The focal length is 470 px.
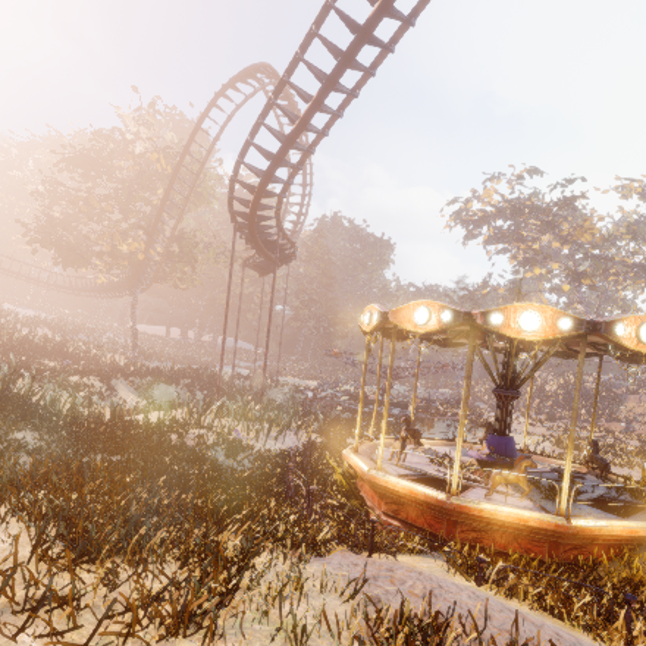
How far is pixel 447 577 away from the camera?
23.1 ft

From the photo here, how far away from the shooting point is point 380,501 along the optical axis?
1039 cm

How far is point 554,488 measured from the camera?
1024 centimetres

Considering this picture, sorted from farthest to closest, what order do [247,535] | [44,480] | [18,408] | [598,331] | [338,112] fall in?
[338,112] → [18,408] → [598,331] → [44,480] → [247,535]

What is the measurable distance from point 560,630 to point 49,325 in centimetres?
4852

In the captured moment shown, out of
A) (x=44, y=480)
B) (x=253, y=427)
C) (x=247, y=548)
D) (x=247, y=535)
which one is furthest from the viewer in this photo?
(x=253, y=427)

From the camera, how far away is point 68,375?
2396cm

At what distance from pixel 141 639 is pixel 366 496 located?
8.39 meters

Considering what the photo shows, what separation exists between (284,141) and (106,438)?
11.5 metres

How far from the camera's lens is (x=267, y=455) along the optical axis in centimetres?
1660

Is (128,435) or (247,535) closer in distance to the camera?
(247,535)

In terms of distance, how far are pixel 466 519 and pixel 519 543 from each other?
105 cm

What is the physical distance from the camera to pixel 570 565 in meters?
8.35

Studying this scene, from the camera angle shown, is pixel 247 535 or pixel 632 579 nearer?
pixel 247 535

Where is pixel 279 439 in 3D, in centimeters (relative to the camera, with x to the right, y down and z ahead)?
(-183, 498, 1928)

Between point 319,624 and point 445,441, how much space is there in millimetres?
12450

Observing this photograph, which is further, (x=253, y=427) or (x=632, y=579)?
(x=253, y=427)

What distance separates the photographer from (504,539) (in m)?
8.64

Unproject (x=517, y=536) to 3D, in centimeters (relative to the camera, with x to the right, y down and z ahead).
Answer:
(368, 408, 858)

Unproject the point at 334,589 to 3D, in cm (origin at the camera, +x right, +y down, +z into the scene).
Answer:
(13, 331, 551)

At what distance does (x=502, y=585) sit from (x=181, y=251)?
1376 inches

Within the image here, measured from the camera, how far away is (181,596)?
4.50 metres

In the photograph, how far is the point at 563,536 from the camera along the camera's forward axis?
8114 mm
